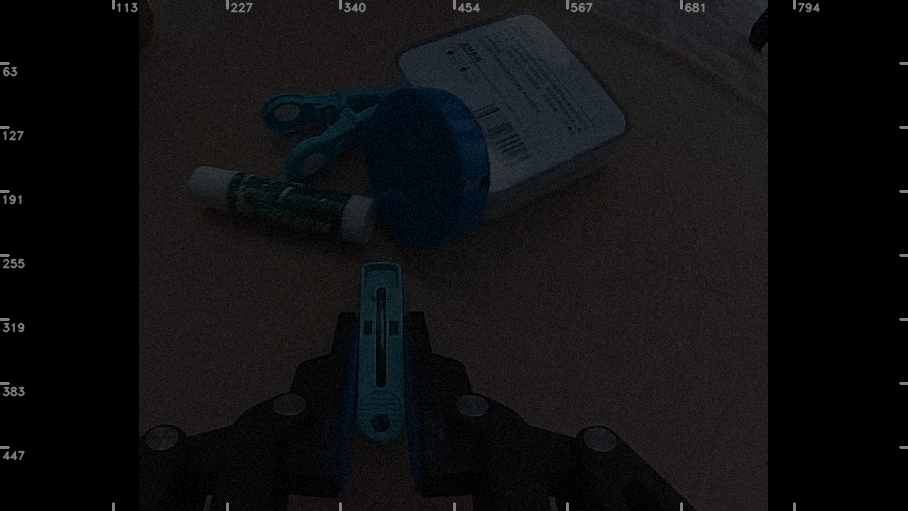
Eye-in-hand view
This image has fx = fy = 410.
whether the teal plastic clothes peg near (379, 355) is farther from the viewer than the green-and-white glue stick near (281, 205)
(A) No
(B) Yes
(A) No
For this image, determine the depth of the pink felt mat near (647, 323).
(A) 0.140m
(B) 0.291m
(A) 0.140m
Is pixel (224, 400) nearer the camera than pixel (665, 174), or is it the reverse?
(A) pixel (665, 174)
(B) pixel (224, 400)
(B) pixel (224, 400)
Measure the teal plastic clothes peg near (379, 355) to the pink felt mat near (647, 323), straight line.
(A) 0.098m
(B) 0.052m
(A) 0.098m
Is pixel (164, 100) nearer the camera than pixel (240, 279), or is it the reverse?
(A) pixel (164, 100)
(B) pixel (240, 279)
(B) pixel (240, 279)
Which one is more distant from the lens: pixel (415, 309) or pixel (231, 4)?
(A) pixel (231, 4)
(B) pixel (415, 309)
(A) pixel (231, 4)
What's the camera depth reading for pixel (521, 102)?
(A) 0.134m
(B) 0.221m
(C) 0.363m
(A) 0.134m
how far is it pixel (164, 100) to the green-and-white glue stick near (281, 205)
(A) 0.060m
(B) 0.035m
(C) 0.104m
(C) 0.104m
